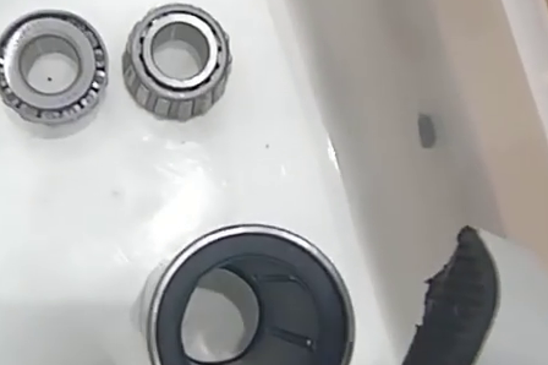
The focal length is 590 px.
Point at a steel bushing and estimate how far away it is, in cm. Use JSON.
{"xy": [180, 55], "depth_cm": 20.4}
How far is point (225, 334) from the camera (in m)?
0.21
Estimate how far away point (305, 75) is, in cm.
21.3
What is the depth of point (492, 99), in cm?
13.4
